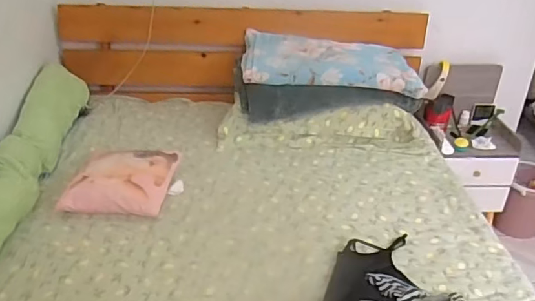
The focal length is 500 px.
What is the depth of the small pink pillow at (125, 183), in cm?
148.9
